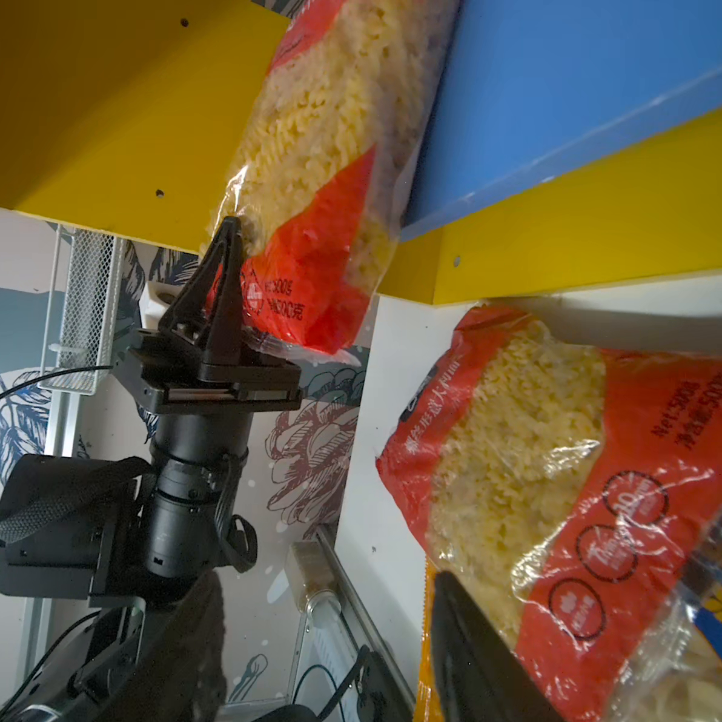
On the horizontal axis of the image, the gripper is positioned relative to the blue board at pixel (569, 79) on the left.
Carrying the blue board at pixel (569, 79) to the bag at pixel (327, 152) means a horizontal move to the left in the frame.
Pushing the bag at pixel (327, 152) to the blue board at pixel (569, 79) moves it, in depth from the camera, closer
